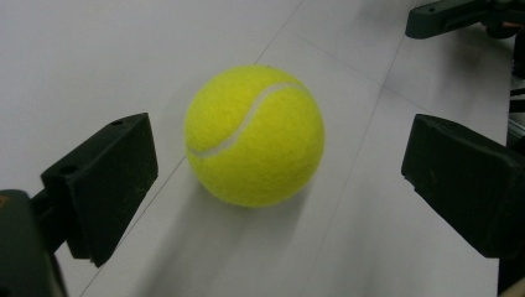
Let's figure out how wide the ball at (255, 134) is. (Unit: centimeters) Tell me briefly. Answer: To grasp the ball at (255, 134), the gripper must open about 6.0cm.
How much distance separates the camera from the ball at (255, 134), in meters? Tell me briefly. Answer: The ball at (255, 134) lies at roughly 0.100m from the camera.
